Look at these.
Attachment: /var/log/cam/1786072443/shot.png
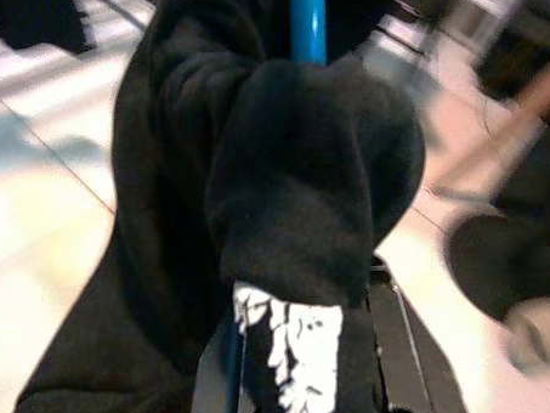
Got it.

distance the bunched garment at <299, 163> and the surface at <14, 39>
35.3 in
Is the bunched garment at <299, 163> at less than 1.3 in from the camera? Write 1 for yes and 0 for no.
0
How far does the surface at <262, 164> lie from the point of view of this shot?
2.9 in
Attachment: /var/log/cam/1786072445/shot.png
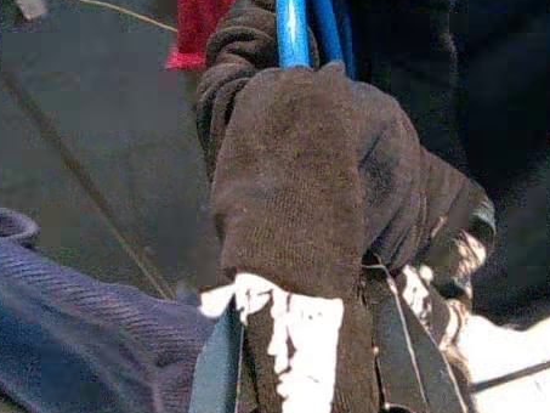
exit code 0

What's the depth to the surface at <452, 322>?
5.1 in
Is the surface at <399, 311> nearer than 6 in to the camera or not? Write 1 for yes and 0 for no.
1
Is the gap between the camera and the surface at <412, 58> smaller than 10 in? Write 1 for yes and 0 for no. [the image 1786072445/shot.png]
1
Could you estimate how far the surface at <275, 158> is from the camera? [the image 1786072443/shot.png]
2.8 in
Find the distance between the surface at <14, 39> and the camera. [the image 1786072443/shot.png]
31.7 in
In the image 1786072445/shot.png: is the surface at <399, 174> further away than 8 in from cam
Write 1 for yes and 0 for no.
0
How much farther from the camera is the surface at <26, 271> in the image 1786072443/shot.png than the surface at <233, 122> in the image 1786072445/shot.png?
30.3 in
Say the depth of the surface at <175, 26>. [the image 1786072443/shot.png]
5.2 in
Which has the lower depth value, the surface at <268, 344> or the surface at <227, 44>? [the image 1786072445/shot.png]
The surface at <268, 344>
